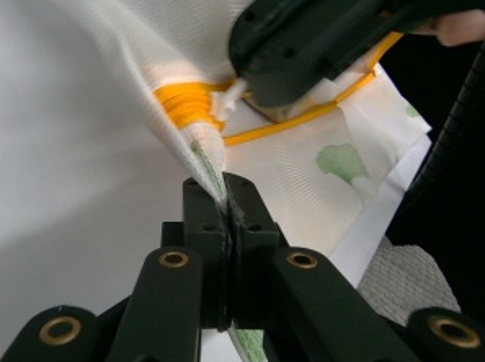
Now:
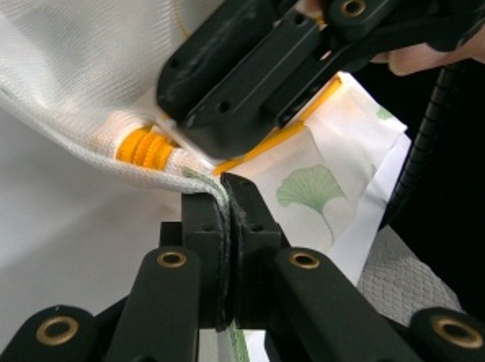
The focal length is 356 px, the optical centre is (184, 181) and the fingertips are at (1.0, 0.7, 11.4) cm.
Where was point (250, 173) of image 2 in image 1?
[290, 141]
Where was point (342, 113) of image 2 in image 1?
[373, 103]
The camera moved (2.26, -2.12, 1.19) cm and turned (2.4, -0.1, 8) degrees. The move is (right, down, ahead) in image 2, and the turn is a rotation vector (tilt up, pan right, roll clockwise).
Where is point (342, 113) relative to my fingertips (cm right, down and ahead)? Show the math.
Same point in image 1: (373, 103)
Lens distortion: small
Corrected for the turn = (373, 103) rotated by (-2.4, 0.1, -8) degrees = (360, 93)
Shift in y = 93 - 113 = -20 px
Pixels from centre = 93 - 181 = -88 px
Depth = (focal length · move down - pixels from centre · move ahead) / shift = (356 · (-2.12) - (-88) · 1.19) / (-20) = (-754.72 - (-104.72)) / (-20) = -650 / (-20) = 32.5 cm
Right of the camera = (x - centre x) · depth / focal length = (342 - 184) · 32.5 / 356 = 14.4 cm
Down from the camera = (y - centre y) · depth / focal length = (113 - 181) · 32.5 / 356 = -6.2 cm
From the fingertips = (right, down, depth) - fingertips = (14.4, -6.2, 32.5) - (1.0, 0.7, 11.4) = (13.4, -6.9, 21.1) cm
Between the fingers? no
